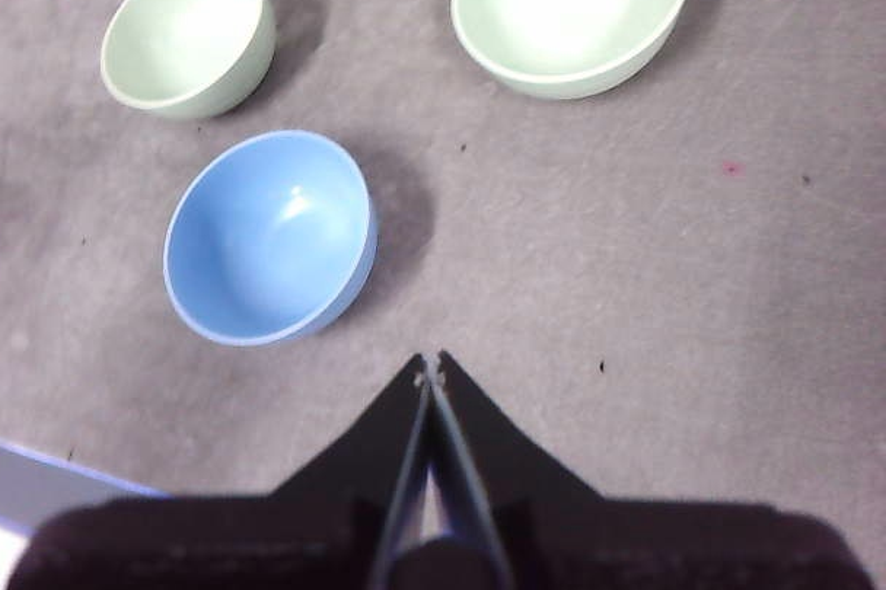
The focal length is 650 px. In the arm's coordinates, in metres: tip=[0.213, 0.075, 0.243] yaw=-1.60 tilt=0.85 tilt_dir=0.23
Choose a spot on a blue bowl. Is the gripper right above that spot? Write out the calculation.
Blue bowl: pixel (271, 232)
Where the gripper would land: (556, 484)
Gap right in the image ≈ -0.179 m
Gap up in the image ≈ 0.165 m
Image right, in the arm's axes = (cos(yaw), sin(yaw)) = (cos(-1.60), sin(-1.60)) = (-0.029, -1.000)
Image up, in the arm's axes = (-sin(yaw), cos(yaw)) = (1.000, -0.029)
Move = gap right × image right + gap up × image up = -0.179 × (-0.029, -1.000) + 0.165 × (1.000, -0.029) = (0.170, 0.174) m
Target = tip + move = (0.213, 0.075) + (0.170, 0.174) = (0.383, 0.249) m
Length of the move = √(0.170² + 0.174²) = 0.243 m
Lined up (within 0.02 m)? 0.243 ≥ 0.02, so no
